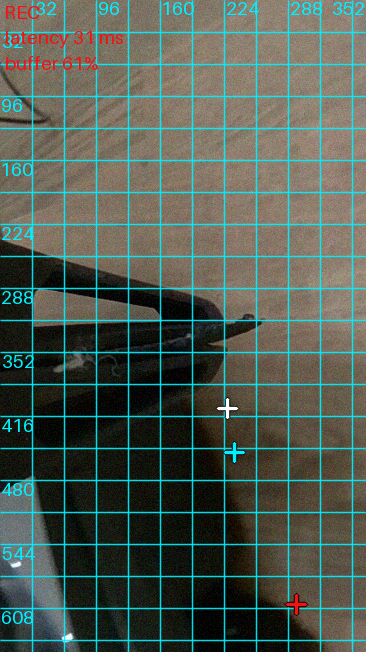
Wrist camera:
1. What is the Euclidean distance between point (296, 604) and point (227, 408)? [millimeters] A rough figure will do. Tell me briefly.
The distance of point (296, 604) from point (227, 408) is about 188 mm.
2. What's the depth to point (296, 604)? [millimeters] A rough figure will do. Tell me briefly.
The estimated depth of point (296, 604) from the camera is 542 mm.
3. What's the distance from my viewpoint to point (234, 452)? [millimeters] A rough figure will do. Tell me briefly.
The distance between the lens and point (234, 452) is 578 mm.
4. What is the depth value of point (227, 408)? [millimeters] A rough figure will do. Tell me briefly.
Point (227, 408) sits 579 mm from the camera.
